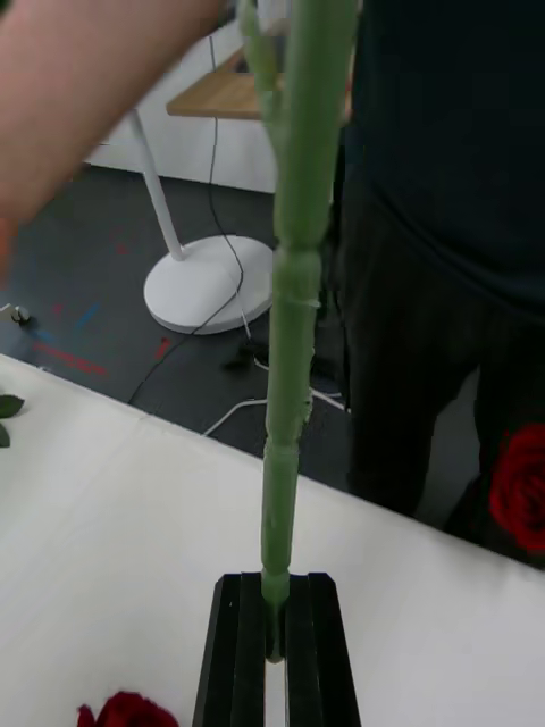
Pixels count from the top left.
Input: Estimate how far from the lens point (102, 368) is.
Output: The distance from the camera to point (102, 368) is 5.2 feet.
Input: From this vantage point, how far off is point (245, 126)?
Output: Relative to the camera, point (245, 126) sits at a depth of 6.3 feet.
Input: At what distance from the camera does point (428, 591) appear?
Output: The distance between the lens and point (428, 591) is 1.2 feet.
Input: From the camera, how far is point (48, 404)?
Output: The distance between the lens and point (48, 404) is 1.7 feet.
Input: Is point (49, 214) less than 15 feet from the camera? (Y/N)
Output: Y
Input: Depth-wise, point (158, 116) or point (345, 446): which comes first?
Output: Of point (158, 116) and point (345, 446), the camera is closer to point (345, 446).
